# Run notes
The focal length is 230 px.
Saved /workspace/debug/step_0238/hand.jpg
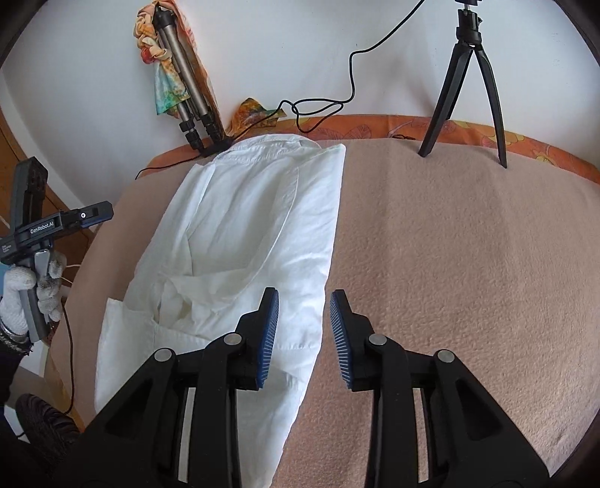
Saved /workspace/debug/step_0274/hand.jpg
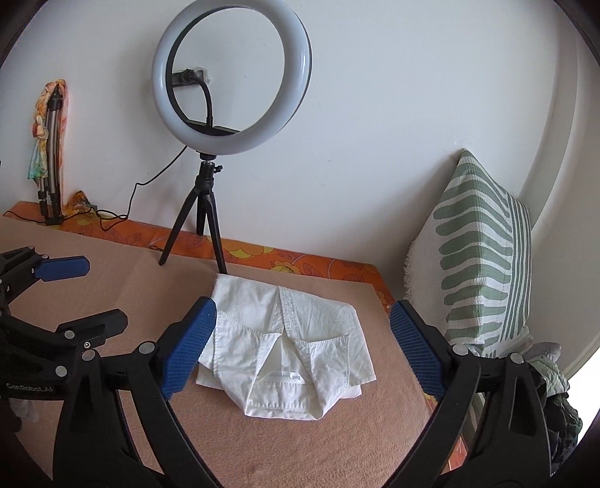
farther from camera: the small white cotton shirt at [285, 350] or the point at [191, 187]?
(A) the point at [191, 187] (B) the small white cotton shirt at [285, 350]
(A)
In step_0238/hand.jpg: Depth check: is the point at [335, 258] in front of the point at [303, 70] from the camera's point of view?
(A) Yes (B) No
(A)
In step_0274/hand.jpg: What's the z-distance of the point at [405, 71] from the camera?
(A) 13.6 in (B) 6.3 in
(A)
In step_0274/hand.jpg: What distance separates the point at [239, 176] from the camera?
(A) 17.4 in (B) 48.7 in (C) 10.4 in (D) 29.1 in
(A)
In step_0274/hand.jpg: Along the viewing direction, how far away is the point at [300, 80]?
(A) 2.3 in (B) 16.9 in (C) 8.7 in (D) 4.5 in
(C)
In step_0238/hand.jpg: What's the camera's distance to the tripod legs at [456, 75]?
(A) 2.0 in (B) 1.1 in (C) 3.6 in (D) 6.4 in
(D)
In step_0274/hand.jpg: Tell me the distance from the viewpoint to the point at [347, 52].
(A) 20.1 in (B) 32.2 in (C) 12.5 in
(C)
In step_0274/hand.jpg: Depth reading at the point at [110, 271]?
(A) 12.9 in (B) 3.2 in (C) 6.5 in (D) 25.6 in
(A)
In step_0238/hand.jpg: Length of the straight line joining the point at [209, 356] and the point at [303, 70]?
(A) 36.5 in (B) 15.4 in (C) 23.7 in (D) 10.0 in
(B)
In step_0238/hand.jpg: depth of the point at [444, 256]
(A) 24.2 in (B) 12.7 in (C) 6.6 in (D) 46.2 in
(C)
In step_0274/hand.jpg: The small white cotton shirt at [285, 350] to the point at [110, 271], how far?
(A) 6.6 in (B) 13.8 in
(B)
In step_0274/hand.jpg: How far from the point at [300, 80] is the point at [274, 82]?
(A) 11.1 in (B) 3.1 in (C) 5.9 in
(C)
